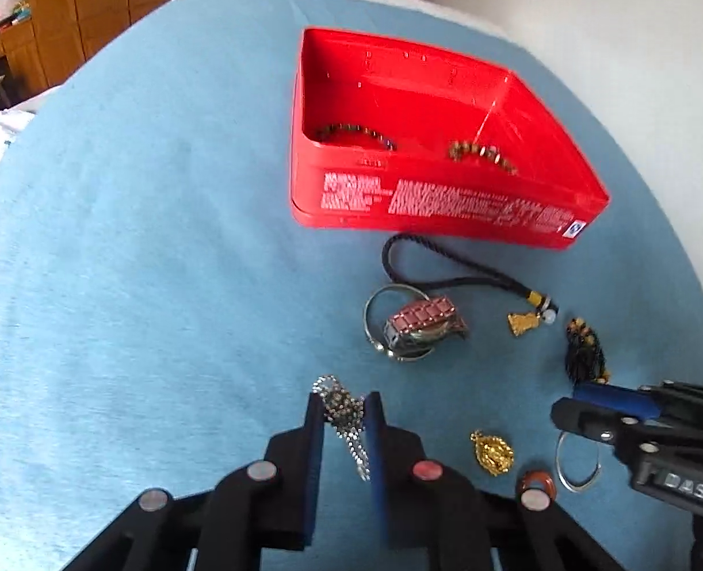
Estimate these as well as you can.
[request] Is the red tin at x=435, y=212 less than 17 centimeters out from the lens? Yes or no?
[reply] No
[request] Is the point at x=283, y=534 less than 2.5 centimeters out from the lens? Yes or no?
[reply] No
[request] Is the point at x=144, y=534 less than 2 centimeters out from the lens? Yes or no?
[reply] No
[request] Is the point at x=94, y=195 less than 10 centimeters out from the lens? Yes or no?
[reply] No
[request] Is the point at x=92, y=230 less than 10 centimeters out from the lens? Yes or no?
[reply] No
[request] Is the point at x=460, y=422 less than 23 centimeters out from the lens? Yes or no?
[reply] Yes
